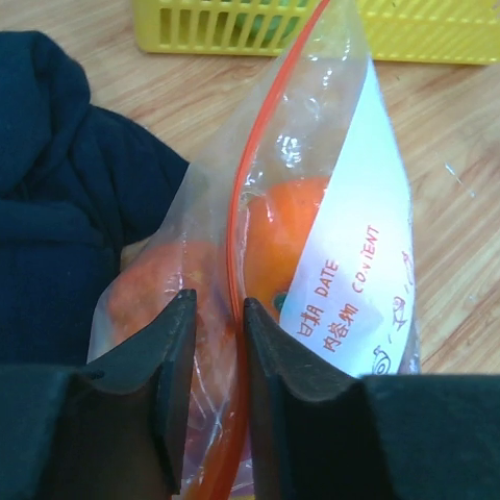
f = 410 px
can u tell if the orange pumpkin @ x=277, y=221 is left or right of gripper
right
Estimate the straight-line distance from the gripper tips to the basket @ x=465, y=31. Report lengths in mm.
369
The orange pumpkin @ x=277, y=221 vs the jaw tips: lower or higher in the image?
higher
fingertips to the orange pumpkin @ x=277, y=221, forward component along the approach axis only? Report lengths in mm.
20
